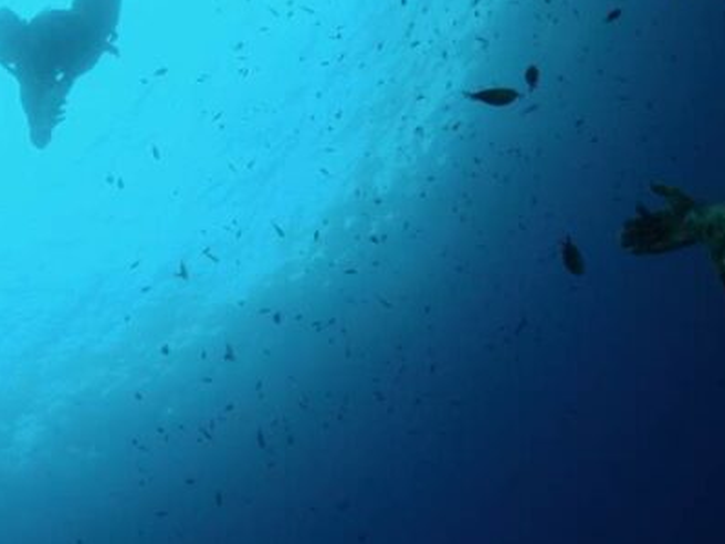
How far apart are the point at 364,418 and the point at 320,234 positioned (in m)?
6.51

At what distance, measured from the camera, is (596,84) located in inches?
902

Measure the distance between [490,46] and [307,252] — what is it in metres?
8.41

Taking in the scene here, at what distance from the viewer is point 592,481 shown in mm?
31453

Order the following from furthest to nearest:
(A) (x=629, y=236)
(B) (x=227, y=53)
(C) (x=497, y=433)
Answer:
1. (C) (x=497, y=433)
2. (B) (x=227, y=53)
3. (A) (x=629, y=236)

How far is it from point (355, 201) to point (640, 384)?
1017cm

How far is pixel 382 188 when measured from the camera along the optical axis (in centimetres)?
2631

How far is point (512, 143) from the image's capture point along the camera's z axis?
78.8 ft

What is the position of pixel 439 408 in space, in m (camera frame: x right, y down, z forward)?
(2.40, 4.08, 30.76)

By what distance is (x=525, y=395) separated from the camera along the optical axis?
1187 inches

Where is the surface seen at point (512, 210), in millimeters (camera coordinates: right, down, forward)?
(3917, -1598, 25755)

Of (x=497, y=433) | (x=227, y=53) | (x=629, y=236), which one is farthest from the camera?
(x=497, y=433)

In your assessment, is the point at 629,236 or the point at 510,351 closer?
the point at 629,236

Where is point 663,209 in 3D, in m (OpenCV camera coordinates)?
(2.29, -0.48, 7.43)

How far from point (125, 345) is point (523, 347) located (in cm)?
1158

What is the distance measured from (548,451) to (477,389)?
3.25 metres

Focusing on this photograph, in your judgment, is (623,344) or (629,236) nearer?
(629,236)

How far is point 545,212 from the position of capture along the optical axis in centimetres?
2563

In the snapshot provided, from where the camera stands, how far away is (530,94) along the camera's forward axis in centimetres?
2279

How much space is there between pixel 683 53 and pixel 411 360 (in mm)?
11923

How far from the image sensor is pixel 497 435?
103ft

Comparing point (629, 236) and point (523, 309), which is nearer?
point (629, 236)

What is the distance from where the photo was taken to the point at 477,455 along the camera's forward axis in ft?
105
